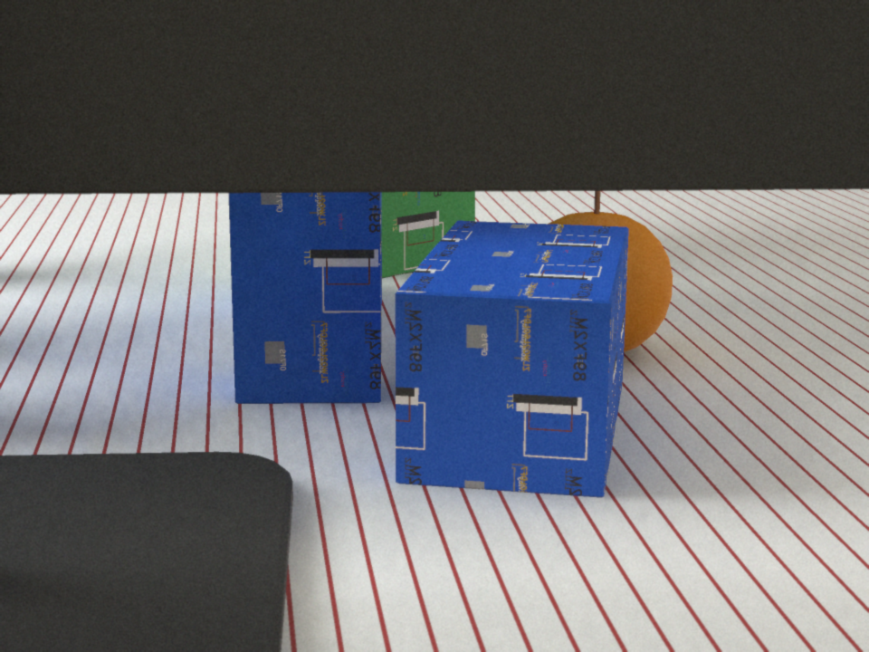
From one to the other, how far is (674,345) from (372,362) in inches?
6.23

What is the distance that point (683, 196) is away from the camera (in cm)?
102.3

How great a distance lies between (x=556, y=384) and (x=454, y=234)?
10.9 cm

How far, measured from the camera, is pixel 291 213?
1.777 ft

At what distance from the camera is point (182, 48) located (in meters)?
0.360

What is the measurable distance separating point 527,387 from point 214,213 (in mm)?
526

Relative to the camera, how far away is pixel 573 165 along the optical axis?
374 mm

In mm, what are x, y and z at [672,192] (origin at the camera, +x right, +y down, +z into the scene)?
(171, -96, 1037)

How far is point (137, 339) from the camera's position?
2.136 ft

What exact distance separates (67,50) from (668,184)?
0.515 feet

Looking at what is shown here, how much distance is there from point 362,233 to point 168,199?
1.584ft

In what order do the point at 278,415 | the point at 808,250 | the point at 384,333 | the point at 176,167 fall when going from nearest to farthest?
the point at 176,167, the point at 278,415, the point at 384,333, the point at 808,250

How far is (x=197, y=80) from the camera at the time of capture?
1.190 feet

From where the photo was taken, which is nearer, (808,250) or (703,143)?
(703,143)

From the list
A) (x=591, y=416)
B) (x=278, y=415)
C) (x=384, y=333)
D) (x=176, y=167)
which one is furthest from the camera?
(x=384, y=333)

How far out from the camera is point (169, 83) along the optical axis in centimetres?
36.2

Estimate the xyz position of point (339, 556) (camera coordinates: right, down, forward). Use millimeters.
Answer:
(-28, 68, 423)

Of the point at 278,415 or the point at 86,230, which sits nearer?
the point at 278,415

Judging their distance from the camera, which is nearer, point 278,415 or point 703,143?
point 703,143

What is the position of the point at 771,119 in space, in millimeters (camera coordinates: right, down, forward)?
(88, -54, 375)

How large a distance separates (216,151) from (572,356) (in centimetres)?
14.4

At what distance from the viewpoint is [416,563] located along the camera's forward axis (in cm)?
41.8

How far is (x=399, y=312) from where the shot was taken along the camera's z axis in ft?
1.521
